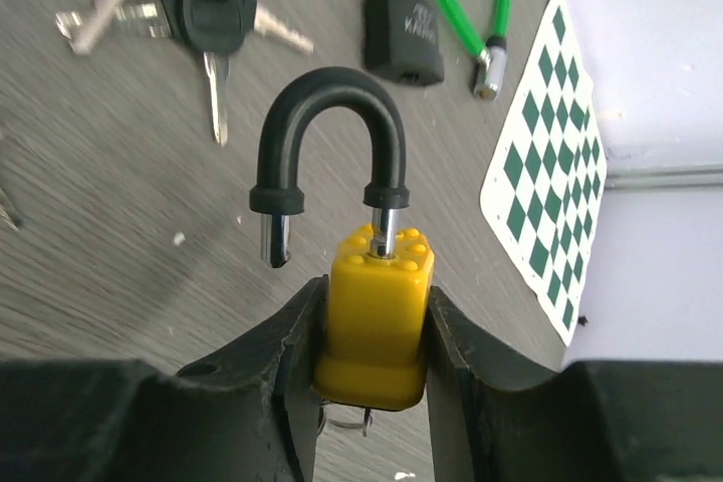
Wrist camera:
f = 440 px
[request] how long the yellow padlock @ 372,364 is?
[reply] 3.7 cm
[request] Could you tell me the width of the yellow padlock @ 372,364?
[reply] 2.3 cm
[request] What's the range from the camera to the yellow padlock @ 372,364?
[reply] 10.5 cm
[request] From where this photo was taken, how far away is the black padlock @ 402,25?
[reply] 24.8 cm
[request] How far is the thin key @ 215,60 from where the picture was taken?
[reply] 18.0 cm
